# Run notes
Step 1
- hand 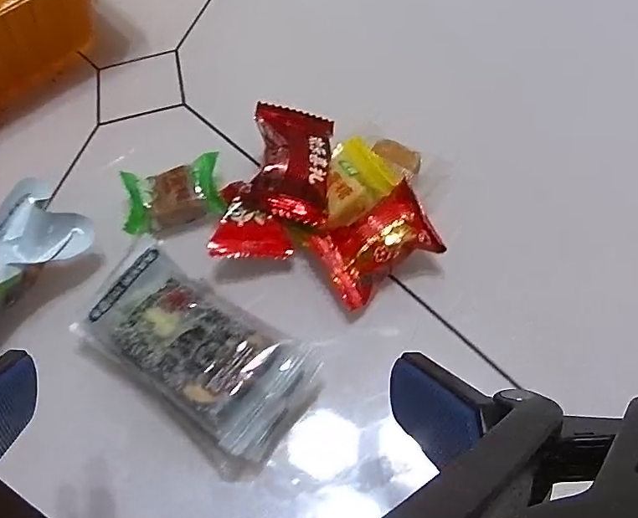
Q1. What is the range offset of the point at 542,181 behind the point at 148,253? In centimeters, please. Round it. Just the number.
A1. 4

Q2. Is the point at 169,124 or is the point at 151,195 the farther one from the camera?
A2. point at 169,124

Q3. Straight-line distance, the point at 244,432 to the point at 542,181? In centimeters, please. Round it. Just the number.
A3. 17

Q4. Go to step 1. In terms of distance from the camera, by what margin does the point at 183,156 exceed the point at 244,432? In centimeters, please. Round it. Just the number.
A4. 9

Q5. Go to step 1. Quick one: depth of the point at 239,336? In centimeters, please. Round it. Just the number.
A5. 21

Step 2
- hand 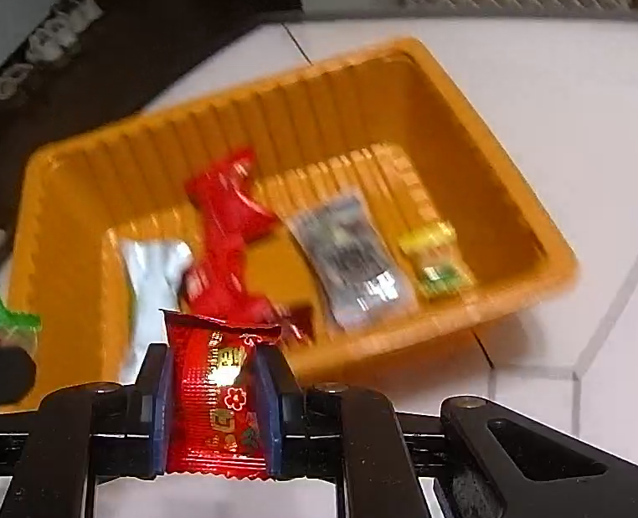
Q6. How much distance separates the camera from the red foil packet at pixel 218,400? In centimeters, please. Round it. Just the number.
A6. 14

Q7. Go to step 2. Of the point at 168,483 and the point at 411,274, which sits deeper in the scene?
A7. point at 411,274

